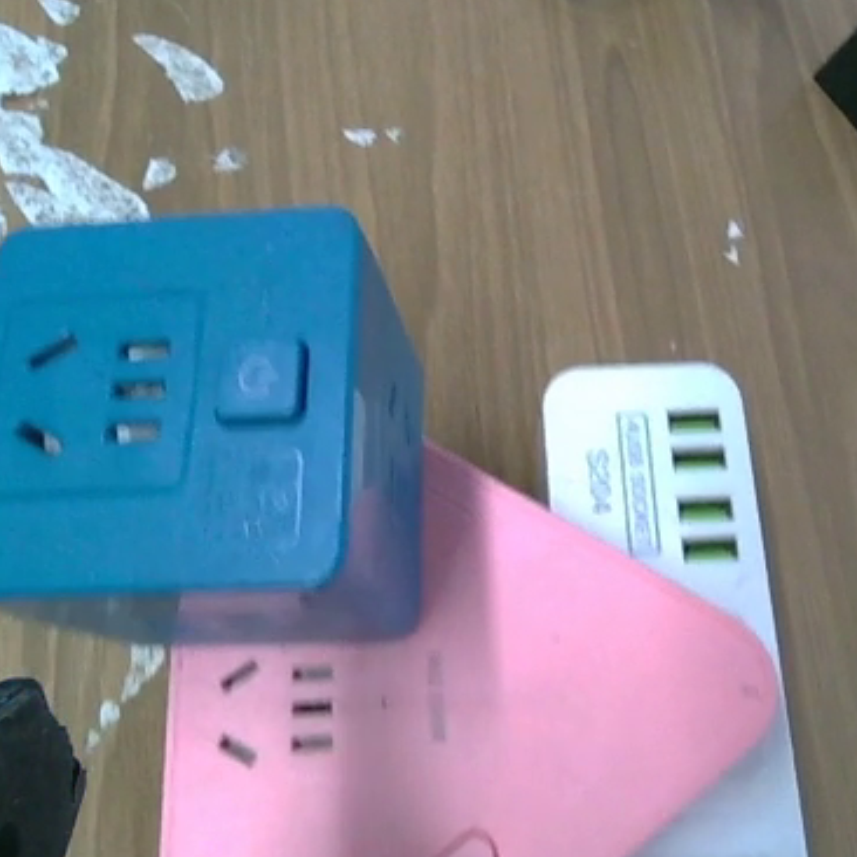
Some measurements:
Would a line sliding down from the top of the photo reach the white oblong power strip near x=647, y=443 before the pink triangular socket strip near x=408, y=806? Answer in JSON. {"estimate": "yes"}
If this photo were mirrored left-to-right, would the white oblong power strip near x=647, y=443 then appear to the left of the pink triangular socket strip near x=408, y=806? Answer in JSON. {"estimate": "yes"}
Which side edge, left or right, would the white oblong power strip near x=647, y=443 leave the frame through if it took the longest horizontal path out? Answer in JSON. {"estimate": "left"}
